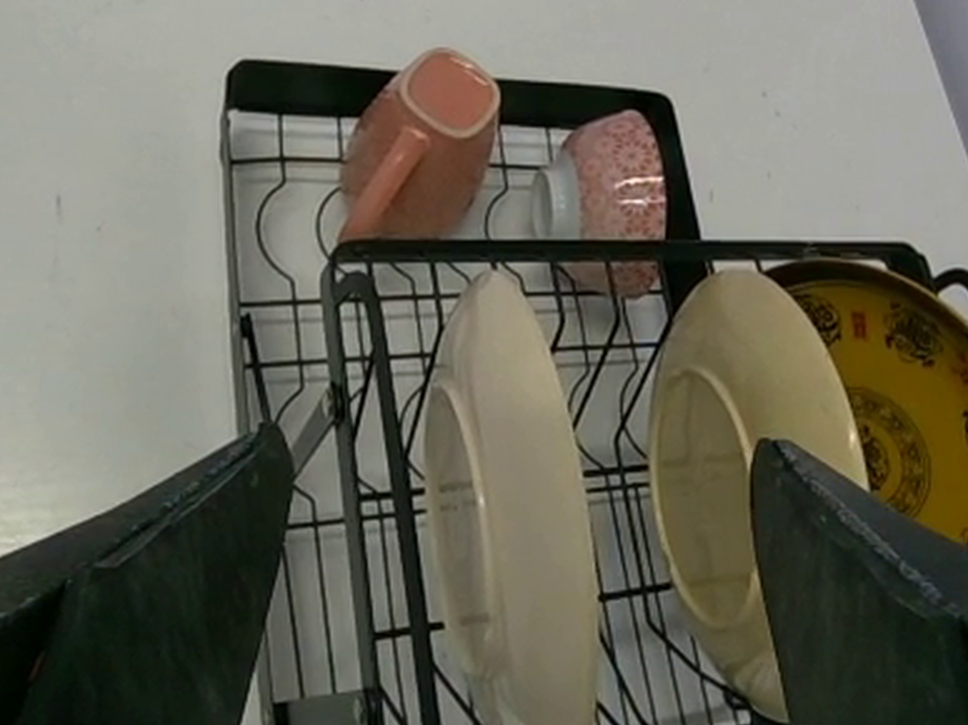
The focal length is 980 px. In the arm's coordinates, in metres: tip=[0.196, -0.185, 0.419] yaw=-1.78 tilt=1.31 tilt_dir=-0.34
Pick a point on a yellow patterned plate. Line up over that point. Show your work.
Yellow patterned plate: pixel (951, 446)
Going straight down, the gripper lands at: (195, 654)
Error right in the picture ≈ 0.201 m
Error up in the picture ≈ 0.055 m
Picture right, in the arm's axes = (cos(yaw), sin(yaw)) = (cos(-1.78), sin(-1.78)) = (-0.208, -0.978)
Picture up, in the arm's axes = (-sin(yaw), cos(yaw)) = (0.978, -0.208)
Move = error right * picture right + error up * picture up = 0.201 * (-0.208, -0.978) + 0.055 * (0.978, -0.208) = (0.012, -0.208) m
New position = tip + move = (0.196, -0.185) + (0.012, -0.208) = (0.208, -0.393) m
Distance to move = sqrt(0.012^2 + (-0.208)^2) = 0.208 m
Lined up already (within 0.02 m)? 0.208 >= 0.02, so no
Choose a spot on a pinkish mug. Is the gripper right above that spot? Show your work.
Pinkish mug: pixel (418, 156)
Going straight down, the gripper lands at: (195, 654)
Error right in the picture ≈ 0.063 m
Error up in the picture ≈ 0.243 m
Picture right, in the arm's axes = (cos(yaw), sin(yaw)) = (cos(-1.78), sin(-1.78)) = (-0.208, -0.978)
Picture up, in the arm's axes = (-sin(yaw), cos(yaw)) = (0.978, -0.208)
Move = error right * picture right + error up * picture up = 0.063 * (-0.208, -0.978) + 0.243 * (0.978, -0.208) = (0.225, -0.112) m
New position = tip + move = (0.196, -0.185) + (0.225, -0.112) = (0.421, -0.297) m
Distance to move = sqrt(0.225^2 + (-0.112)^2) = 0.251 m
Lined up (within 0.02 m)? 0.251 >= 0.02, so no
